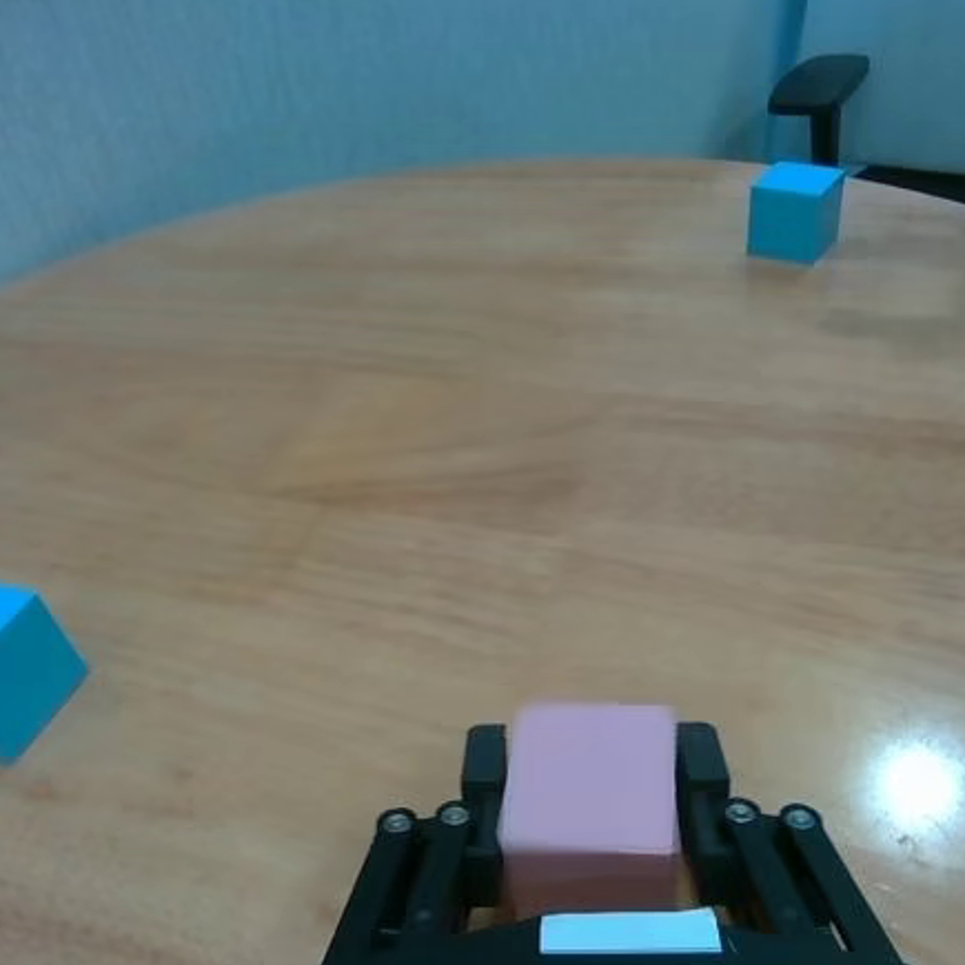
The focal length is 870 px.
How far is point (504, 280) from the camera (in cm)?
37.8
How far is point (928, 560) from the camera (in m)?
0.229
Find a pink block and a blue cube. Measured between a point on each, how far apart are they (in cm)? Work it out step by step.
Pink block: pixel (588, 795), depth ~ 14.9 cm
Blue cube: pixel (797, 198), depth ~ 34.8 cm
Gap in the image plane ~ 20.0 cm
Depth gap = 34.8 - 14.9 = 19.9 cm
Distance = sqrt(gap in the image plane**2 + depth gap**2) = sqrt(20.0**2 + 19.9**2) = 28.2 cm
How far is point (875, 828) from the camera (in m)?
0.175
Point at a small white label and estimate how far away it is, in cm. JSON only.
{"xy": [615, 930], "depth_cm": 10.6}
